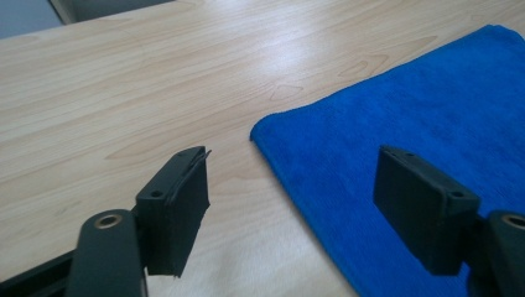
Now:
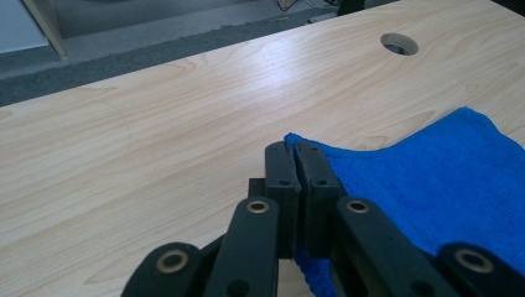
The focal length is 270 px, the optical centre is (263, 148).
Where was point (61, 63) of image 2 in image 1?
hidden
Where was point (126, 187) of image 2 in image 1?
[141, 91]
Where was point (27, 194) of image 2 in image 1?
[54, 96]
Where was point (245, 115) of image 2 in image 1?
[251, 39]
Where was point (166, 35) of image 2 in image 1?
hidden
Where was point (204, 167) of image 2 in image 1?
[213, 77]
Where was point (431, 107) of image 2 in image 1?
[434, 32]
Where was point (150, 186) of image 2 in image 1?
[162, 90]
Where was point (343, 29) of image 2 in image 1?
out of view
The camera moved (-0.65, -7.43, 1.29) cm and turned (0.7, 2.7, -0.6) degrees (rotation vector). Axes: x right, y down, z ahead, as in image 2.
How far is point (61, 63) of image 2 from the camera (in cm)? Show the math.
Same point in image 1: hidden, so can't triangulate
Depth by eye: about 112.3 cm
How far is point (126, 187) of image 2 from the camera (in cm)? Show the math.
Same point in image 1: (141, 91)
Lens distortion: small
Corrected for the turn = (141, 91) rotated by (-0.7, -2.7, 0.6) degrees = (126, 92)
Shift in y = 92 - 187 = -95 px
Pixels from centre = 92 - 148 = -56 px
Depth = (focal length * move down - pixels from centre * move ahead) / shift = (270 * (-7.43) - (-56) * 1.29) / (-95) = (-2006.1 - (-72.24)) / (-95) = -1933.86 / (-95) = 20.4 cm
